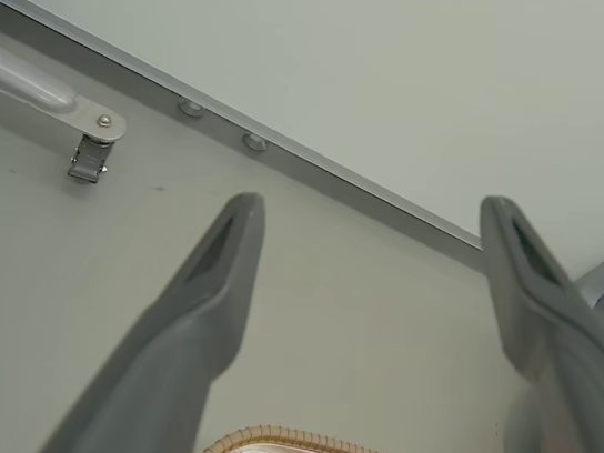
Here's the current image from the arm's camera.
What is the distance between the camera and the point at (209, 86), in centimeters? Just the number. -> 68.6
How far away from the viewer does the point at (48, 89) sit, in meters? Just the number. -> 0.576
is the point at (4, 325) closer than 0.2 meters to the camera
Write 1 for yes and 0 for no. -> 0
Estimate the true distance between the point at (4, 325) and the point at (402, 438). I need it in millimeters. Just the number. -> 431
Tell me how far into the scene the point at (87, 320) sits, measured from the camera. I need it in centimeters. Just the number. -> 55.4
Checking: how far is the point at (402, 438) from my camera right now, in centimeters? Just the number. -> 64.2
